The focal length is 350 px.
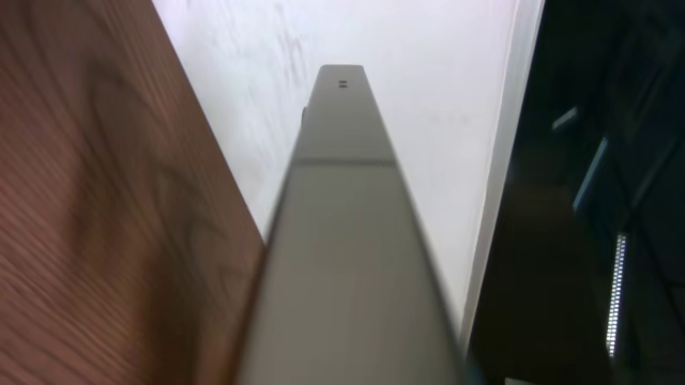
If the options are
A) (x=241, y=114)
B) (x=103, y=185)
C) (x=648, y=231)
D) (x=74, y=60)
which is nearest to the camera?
(x=74, y=60)

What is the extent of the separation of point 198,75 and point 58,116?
16.2cm

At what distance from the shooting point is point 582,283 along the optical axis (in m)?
1.263

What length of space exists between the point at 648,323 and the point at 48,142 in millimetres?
4117

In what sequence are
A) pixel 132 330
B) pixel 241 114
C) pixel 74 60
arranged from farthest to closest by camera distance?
1. pixel 241 114
2. pixel 132 330
3. pixel 74 60

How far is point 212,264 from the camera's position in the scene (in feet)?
1.653

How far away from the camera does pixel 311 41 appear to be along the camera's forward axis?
347 mm

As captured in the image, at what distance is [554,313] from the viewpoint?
1178 mm

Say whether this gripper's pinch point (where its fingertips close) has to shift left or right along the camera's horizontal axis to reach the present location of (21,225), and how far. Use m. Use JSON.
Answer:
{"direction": "left", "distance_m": 0.252}

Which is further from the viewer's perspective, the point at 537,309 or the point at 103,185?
the point at 537,309

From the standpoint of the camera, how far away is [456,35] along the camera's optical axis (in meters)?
0.308

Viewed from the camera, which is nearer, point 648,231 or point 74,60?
point 74,60

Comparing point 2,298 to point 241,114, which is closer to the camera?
point 2,298

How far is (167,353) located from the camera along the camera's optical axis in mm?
431

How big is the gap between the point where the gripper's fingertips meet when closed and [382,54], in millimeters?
298

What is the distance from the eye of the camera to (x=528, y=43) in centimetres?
30.0

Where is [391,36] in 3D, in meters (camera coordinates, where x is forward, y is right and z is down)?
(0.324, 0.042, -0.146)

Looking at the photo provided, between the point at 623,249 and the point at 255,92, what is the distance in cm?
399.6

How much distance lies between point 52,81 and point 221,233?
0.938ft

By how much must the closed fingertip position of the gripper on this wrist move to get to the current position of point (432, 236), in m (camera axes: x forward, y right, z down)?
(0.425, 0.131, 0.032)

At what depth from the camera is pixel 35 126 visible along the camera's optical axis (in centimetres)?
27.1

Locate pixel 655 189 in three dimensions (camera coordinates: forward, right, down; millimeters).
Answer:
(2819, 2538, -27)

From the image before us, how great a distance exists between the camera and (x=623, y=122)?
2.536m

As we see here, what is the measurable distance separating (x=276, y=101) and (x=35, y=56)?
0.710 feet

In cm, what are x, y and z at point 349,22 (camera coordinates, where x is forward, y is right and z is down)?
(32.6, 0.3, -16.0)

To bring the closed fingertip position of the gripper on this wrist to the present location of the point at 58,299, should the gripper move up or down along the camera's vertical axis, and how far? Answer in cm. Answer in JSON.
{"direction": "down", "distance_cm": 5.9}

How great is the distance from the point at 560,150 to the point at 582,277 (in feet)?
6.004
